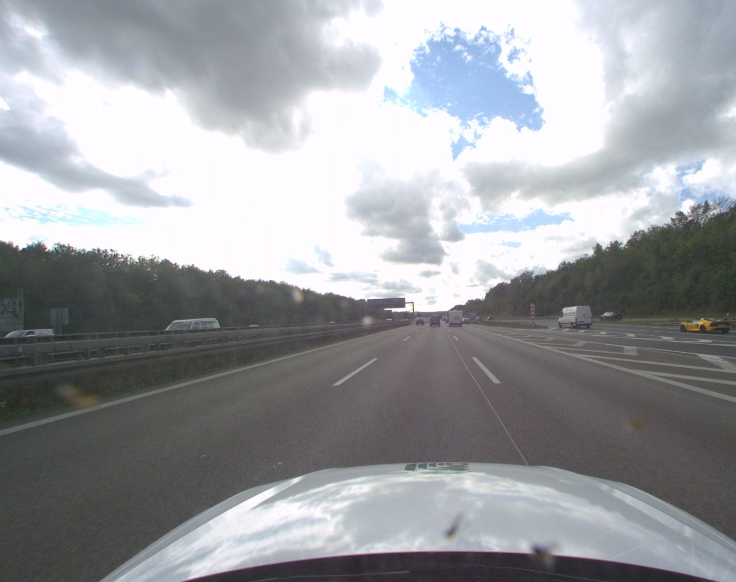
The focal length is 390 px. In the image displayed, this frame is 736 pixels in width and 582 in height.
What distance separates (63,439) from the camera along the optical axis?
19.1ft

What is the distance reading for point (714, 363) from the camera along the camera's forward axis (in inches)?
403

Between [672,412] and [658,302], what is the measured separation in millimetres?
69179

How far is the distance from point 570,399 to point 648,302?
71.8 m

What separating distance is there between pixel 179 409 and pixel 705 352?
1744 cm

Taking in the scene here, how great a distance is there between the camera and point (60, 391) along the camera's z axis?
9.48 meters

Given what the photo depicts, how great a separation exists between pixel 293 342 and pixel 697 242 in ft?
243

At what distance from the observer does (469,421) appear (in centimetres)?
540

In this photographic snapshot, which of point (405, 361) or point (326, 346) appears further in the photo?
point (326, 346)

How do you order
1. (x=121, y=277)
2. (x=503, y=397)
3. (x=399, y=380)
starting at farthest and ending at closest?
1. (x=121, y=277)
2. (x=399, y=380)
3. (x=503, y=397)

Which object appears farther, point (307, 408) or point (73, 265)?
point (73, 265)

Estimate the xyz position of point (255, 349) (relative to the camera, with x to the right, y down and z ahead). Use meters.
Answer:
(-4.87, 2.67, 18.63)

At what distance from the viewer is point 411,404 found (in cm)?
680

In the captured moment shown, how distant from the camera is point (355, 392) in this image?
26.6 feet

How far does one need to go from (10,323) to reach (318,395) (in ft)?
179

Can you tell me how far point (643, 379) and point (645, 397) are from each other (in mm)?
2277

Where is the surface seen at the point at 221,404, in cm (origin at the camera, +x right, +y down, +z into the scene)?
(-258, 205, 755)

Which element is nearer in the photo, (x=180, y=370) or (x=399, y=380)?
(x=399, y=380)

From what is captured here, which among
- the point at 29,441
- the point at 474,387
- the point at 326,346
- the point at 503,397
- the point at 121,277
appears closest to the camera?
the point at 29,441

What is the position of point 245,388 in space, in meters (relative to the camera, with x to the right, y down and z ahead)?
(-2.63, 2.19, 9.22)

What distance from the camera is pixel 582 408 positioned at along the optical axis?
5765 mm

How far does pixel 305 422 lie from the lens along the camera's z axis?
5.88 meters

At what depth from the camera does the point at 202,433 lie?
5770mm
